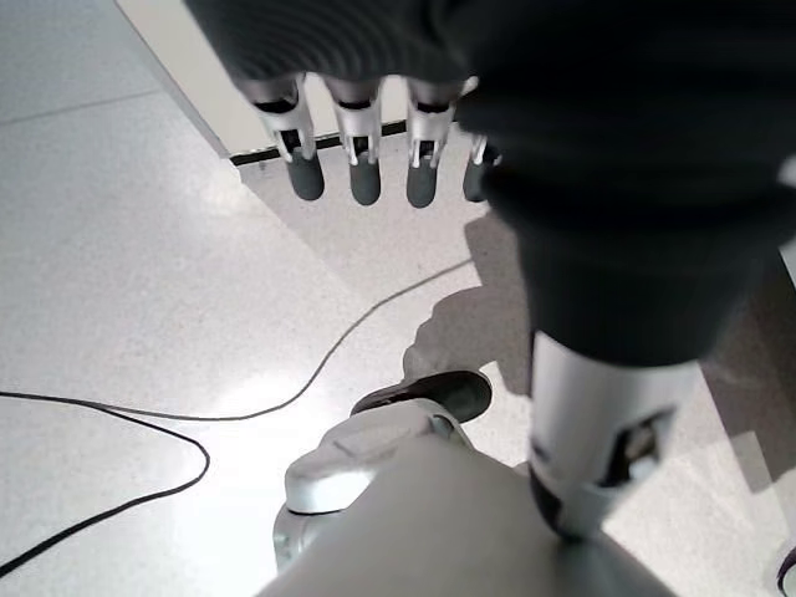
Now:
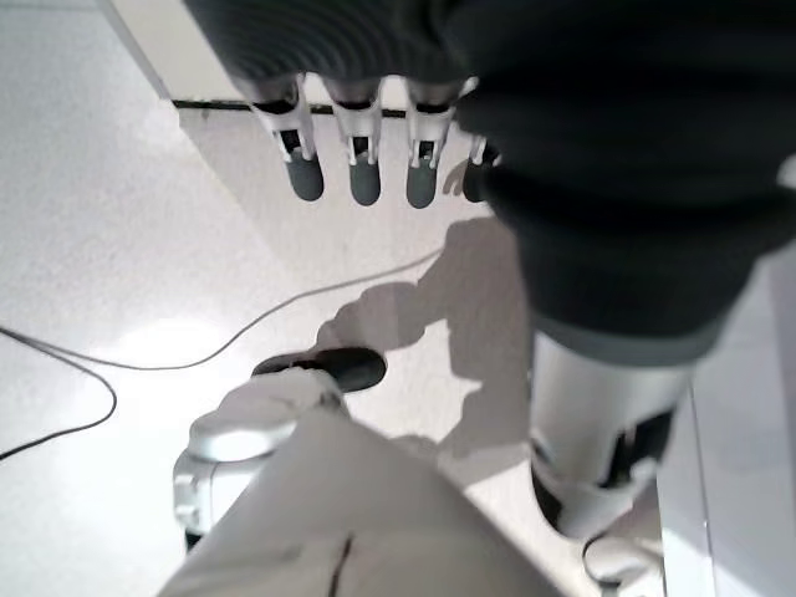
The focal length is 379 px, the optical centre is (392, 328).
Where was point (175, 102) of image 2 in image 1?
[234, 159]
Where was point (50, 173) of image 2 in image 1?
[133, 251]
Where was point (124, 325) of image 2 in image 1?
[220, 385]
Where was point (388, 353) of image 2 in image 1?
[485, 371]
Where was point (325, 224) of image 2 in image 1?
[395, 246]
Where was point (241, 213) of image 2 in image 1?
[312, 252]
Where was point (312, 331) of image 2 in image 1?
[402, 360]
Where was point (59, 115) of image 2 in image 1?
[133, 195]
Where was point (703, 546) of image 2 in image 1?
out of view
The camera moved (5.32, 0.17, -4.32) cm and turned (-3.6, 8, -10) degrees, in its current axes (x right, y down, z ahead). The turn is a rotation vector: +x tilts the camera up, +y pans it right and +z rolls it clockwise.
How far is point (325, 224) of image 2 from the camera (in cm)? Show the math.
Match in image 1: (395, 246)
Lens distortion: small
With the camera's turn undone = (395, 246) rotated by (3.6, -8, 10) degrees = (358, 217)
Disparity in x = 358 - 325 = 33 px
Pixels from centre = 358 - 392 = -34 px
Depth = (focal length * move right - pixels from centre * move ahead) / disparity = (379 * 5.32 - (-34) * (-4.32)) / 33 = (2016.28 - 146.88) / 33 = 1869.4 / 33 = 56.6 cm
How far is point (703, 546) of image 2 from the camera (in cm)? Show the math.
Match in image 1: out of view, so can't triangulate
Depth by eye ≈ 45.8 cm
